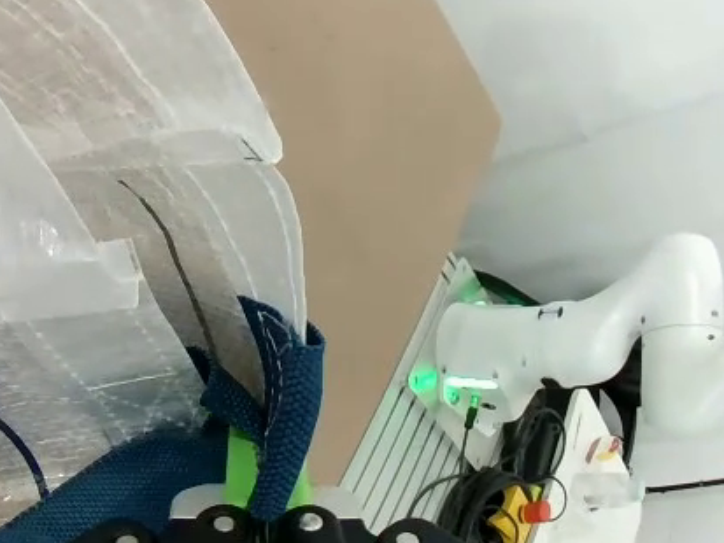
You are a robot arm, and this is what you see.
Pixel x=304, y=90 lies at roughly 21.0 inches from the camera.
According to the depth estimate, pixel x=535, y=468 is 31.7 inches from the camera.
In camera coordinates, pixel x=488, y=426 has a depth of 31.1 inches.
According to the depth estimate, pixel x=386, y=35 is 25.3 inches from the camera.
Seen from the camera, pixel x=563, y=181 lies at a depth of 44.1 inches.
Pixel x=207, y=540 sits 3.7 inches from the camera.
